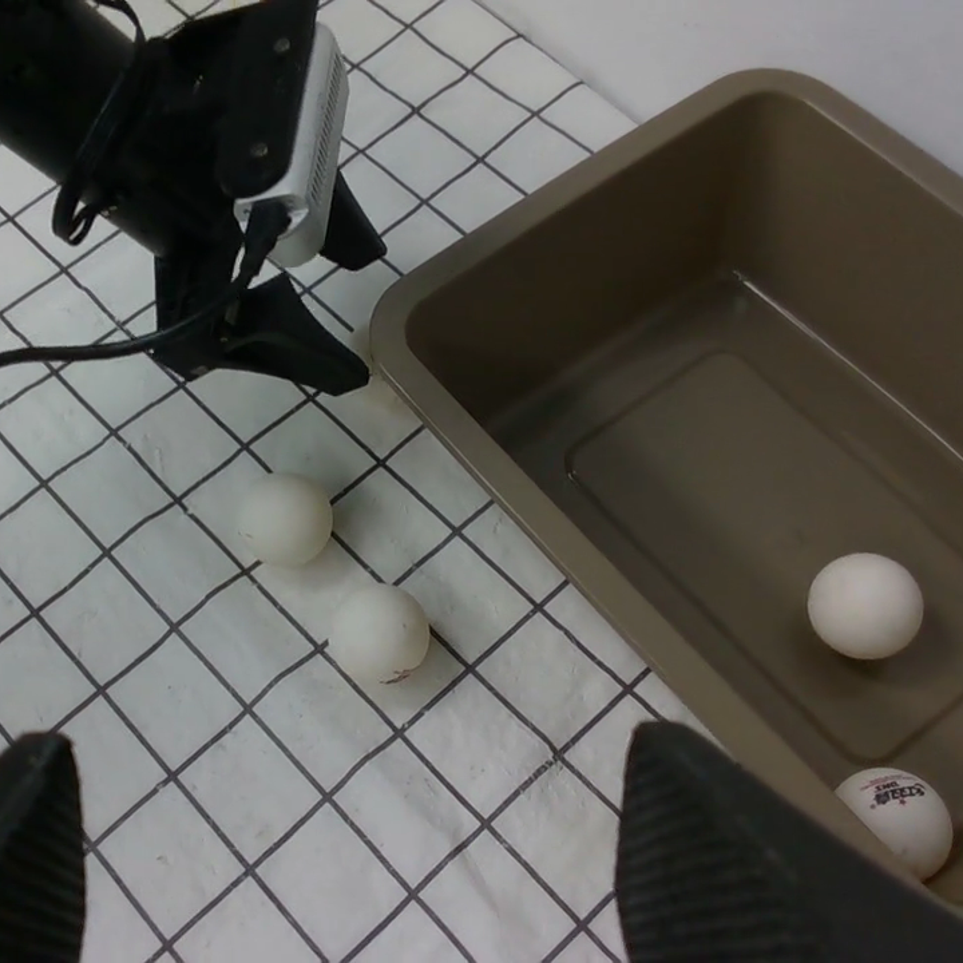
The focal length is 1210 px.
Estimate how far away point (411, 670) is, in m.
0.475
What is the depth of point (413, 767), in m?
0.475
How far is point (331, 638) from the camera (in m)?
0.484
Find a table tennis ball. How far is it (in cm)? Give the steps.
Position in the image: (866, 597)
Edges: (866, 554), (866, 658)
Size in the image = 658 - 554 = 104 px
Real size ~ 4.0 cm
Distance = focal length * real size / size in the image = 1210 * 4.0 / 104 = 46.5 cm
